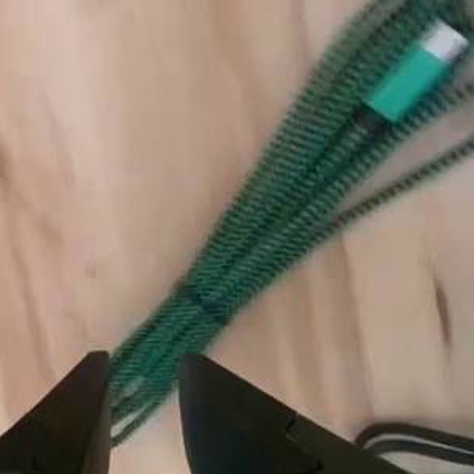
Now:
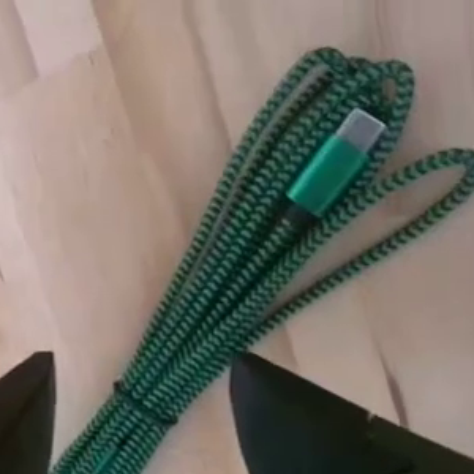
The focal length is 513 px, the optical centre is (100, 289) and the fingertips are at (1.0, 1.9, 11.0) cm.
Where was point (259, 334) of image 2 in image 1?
[320, 238]
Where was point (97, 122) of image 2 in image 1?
[182, 29]
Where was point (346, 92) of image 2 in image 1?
[431, 6]
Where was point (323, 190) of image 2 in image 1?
[400, 99]
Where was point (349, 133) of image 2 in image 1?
[431, 45]
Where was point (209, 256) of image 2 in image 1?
[283, 160]
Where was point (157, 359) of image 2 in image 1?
[220, 258]
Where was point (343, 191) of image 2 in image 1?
[419, 101]
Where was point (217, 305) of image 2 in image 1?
[286, 206]
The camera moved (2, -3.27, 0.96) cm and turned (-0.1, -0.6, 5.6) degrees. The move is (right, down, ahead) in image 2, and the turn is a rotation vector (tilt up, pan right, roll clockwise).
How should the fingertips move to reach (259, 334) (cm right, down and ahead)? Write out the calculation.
Match in image 1: (320, 238)
Lens distortion: small
Without the rotation = (320, 238) rotated by (0.1, 0.6, -5.6) degrees = (320, 215)
Shift in y = 215 - 334 = -119 px
Pixels from centre = 215 - 289 = -74 px
Depth = (focal length · move down - pixels from centre · move ahead) / shift = (513 · (-3.27) - (-74) · 0.96) / (-119) = (-1677.51 - (-71.04)) / (-119) = -1606.47 / (-119) = 13.5 cm
Right of the camera = (x - centre x) · depth / focal length = (259 - 100) · 13.5 / 513 = 4.2 cm
Down from the camera = (y - centre y) · depth / focal length = (334 - 289) · 13.5 / 513 = 1.2 cm
From the fingertips = (right, down, depth) - fingertips = (4.2, 1.2, 13.5) - (1.0, 1.9, 11.0) = (3.2, -0.7, 2.5) cm
Between the fingers? no
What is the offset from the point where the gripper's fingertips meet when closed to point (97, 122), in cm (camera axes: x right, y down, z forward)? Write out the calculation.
Match in image 1: (182, 29)
Lens distortion: small
Without the rotation = (182, 29) rotated by (0.1, 0.6, -5.6) degrees = (162, 20)
Shift in y = 20 - 122 = -102 px
Pixels from centre = 20 - 289 = -269 px
Depth = (focal length · move down - pixels from centre · move ahead) / shift = (513 · (-3.27) - (-269) · 0.96) / (-102) = (-1677.51 - (-258.24)) / (-102) = -1419.27 / (-102) = 13.9 cm
Right of the camera = (x - centre x) · depth / focal length = (97 - 100) · 13.9 / 513 = -0.1 cm
Down from the camera = (y - centre y) · depth / focal length = (122 - 289) · 13.9 / 513 = -4.5 cm
From the fingertips = (right, down, depth) - fingertips = (-0.1, -4.5, 13.9) - (1.0, 1.9, 11.0) = (-1.1, -6.4, 2.9) cm
Between the fingers? no
